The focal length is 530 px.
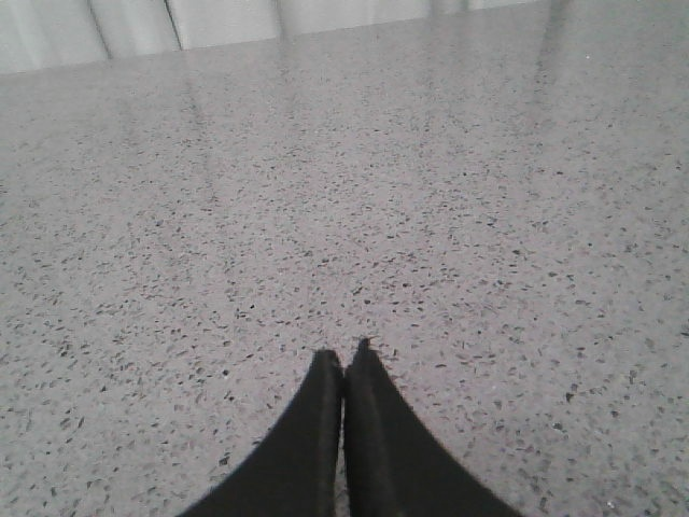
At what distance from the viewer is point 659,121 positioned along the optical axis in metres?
0.305

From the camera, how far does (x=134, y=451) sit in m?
0.158

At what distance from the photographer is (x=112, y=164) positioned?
32.9cm

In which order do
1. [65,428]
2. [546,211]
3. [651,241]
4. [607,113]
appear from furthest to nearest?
[607,113], [546,211], [651,241], [65,428]

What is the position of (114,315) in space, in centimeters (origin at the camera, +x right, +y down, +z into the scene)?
(-9.1, 3.1, 21.0)

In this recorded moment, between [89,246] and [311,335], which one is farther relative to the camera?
[89,246]

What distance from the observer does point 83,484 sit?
151 mm

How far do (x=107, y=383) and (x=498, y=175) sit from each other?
20.0 centimetres

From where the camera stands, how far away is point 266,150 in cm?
32.4

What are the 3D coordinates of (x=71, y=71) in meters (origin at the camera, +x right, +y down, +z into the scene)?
(-0.259, -0.157, 0.508)

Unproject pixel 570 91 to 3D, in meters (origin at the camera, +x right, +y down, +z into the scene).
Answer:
(0.149, -0.097, 0.354)

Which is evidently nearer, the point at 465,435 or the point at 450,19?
the point at 465,435

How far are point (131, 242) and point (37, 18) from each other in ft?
1.216

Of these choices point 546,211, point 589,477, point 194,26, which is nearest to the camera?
point 589,477

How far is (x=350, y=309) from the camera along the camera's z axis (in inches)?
7.84

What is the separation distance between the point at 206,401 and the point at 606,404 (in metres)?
0.122

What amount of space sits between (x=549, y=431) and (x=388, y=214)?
0.125 meters

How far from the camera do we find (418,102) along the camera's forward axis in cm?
36.4

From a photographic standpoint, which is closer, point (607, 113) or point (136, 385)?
point (136, 385)

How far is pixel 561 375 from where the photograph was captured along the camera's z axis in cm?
16.5

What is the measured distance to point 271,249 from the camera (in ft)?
0.775

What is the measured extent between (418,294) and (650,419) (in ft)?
0.272

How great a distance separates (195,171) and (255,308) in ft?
0.437
